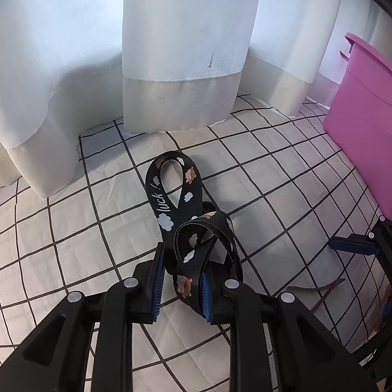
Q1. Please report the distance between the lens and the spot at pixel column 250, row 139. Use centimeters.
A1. 20.1

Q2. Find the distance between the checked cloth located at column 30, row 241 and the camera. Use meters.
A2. 0.111

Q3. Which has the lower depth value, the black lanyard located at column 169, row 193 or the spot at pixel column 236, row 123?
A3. black lanyard located at column 169, row 193

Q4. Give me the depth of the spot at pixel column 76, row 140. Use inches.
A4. 6.7

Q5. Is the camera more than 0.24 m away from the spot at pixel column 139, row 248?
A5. No.

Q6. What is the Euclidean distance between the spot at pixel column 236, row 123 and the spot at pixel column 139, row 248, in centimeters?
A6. 17.9

